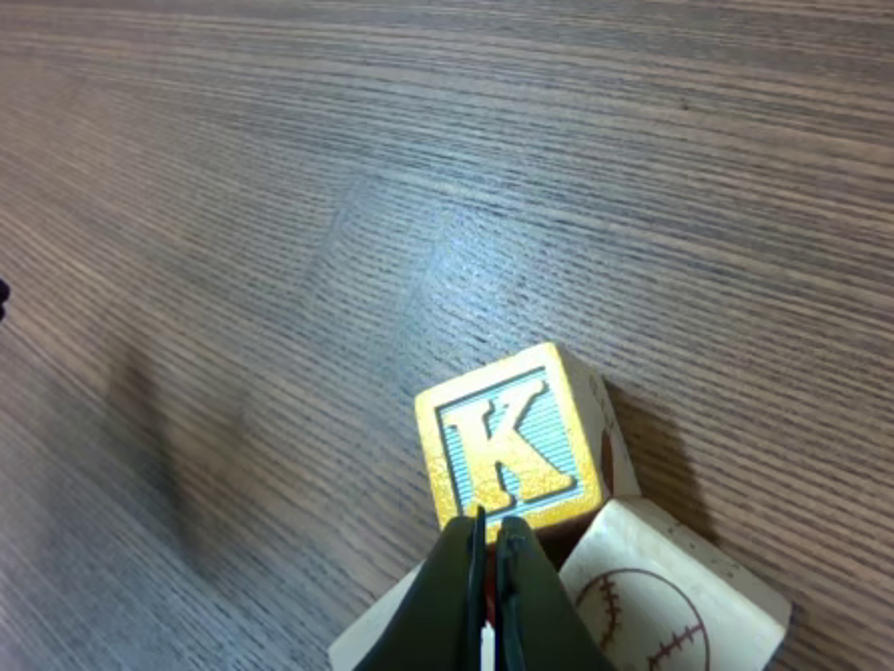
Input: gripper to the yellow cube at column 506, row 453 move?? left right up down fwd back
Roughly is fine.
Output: Right: 0cm, up: 0cm, forward: 2cm.
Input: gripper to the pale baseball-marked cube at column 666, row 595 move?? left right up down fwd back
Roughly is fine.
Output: Right: 3cm, down: 1cm, back: 0cm.
